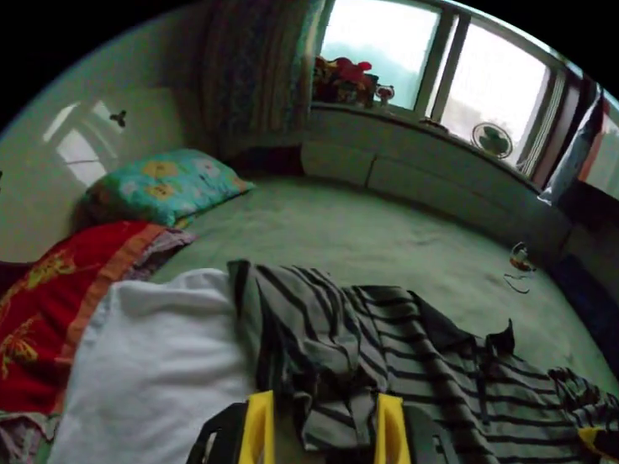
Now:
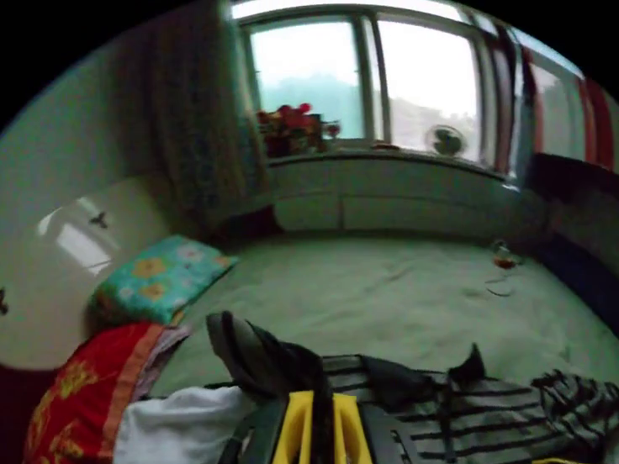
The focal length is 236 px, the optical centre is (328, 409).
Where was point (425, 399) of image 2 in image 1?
[465, 357]
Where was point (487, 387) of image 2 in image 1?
[514, 364]
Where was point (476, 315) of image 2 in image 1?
[498, 299]
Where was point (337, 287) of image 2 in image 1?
[366, 233]
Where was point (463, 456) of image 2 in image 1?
[495, 422]
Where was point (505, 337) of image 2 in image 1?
[523, 327]
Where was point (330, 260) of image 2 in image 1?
[356, 209]
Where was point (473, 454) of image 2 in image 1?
[502, 422]
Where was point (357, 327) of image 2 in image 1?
[390, 273]
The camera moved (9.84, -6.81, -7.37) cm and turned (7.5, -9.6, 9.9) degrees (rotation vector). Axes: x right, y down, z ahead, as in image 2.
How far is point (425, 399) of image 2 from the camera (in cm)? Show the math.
In image 1: (465, 357)
Lens distortion: too large to triangulate
Depth ≈ 39.6 cm
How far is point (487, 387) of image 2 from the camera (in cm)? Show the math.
In image 1: (514, 364)
Lens distortion: too large to triangulate
Depth ≈ 38.8 cm
